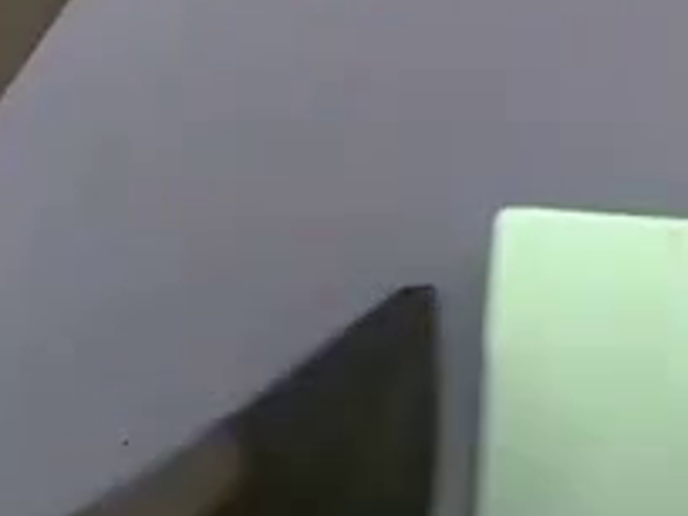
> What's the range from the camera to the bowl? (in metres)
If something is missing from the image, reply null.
null
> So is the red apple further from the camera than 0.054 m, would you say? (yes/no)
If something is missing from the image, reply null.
null
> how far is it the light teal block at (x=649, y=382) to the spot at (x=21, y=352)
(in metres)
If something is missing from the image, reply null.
Somewhere around 0.079 m.
